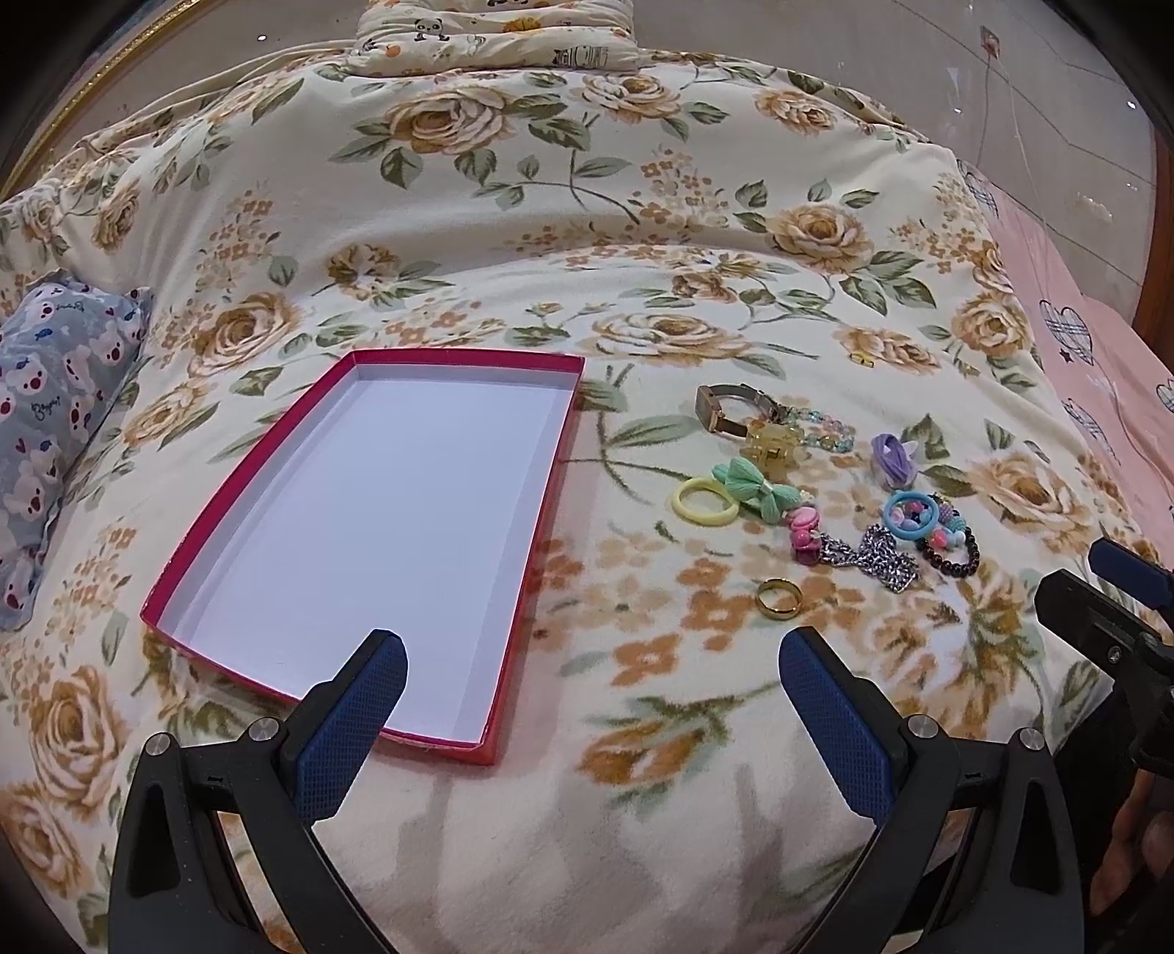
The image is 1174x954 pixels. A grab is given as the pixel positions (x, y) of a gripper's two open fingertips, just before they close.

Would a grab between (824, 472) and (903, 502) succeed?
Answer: No

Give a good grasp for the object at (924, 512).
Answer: [[870, 497], [945, 542]]

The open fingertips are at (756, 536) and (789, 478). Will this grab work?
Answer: Yes

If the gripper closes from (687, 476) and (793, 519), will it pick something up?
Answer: No

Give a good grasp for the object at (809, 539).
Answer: [[752, 534], [777, 476]]

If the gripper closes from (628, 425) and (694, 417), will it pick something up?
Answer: No

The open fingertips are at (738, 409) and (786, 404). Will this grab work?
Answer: No

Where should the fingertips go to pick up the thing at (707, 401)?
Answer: [[691, 411], [728, 407]]

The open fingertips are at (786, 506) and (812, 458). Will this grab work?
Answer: No

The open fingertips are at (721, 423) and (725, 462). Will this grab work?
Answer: No

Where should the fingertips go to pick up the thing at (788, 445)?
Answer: [[733, 438], [804, 465]]

